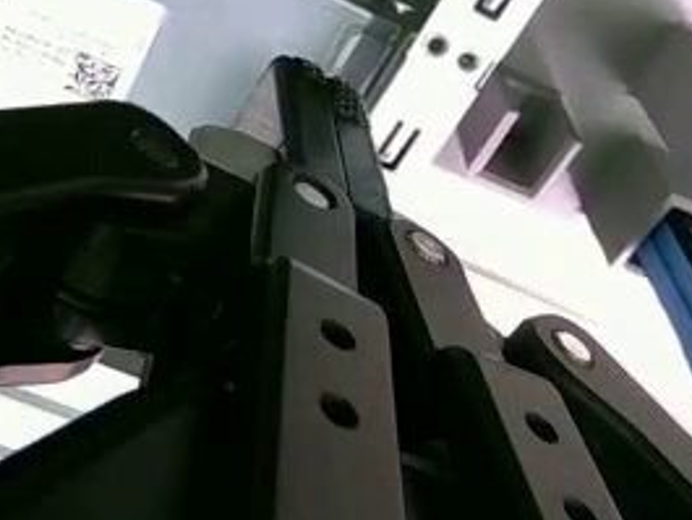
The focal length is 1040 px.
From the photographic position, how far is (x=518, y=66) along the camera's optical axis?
0.390 meters

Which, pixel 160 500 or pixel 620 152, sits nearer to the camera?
pixel 160 500

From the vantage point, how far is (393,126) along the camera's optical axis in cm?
20.9

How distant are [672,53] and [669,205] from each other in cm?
5.5

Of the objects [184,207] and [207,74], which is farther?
[207,74]

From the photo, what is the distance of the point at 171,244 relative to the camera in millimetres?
113

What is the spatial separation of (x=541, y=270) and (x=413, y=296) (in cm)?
34.3

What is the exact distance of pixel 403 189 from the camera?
21.8 centimetres

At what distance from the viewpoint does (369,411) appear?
0.088m

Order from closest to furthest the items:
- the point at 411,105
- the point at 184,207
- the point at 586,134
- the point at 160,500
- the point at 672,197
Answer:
the point at 160,500 < the point at 184,207 < the point at 411,105 < the point at 672,197 < the point at 586,134

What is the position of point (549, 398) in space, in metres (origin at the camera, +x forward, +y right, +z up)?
(0.106, 0.020, -0.014)

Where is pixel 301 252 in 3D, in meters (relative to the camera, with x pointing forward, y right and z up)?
(0.109, -0.005, 0.001)

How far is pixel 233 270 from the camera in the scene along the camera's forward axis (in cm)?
10.9

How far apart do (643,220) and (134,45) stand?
23.3 cm

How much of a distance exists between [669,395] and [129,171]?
0.428 metres

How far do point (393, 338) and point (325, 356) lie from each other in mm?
24

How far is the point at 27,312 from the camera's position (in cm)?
10.6

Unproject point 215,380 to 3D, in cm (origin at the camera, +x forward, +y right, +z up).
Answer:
(9.5, -1.2, -1.1)

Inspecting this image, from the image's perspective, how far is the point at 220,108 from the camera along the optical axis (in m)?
0.220

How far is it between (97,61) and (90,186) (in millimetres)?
117

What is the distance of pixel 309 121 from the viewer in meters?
0.146

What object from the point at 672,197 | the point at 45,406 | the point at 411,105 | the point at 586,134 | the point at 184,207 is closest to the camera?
the point at 184,207
